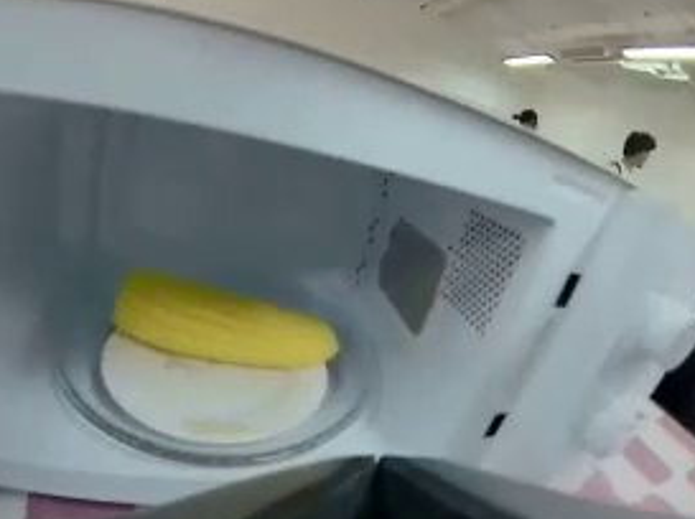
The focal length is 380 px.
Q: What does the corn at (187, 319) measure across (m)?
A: Roughly 0.047 metres
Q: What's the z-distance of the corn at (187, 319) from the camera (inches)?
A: Roughly 9.3 inches
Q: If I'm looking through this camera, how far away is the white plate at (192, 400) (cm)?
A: Roughly 21.4 centimetres
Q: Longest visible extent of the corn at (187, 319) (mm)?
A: Roughly 149 millimetres
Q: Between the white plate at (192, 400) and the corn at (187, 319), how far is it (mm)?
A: Roughly 53 millimetres
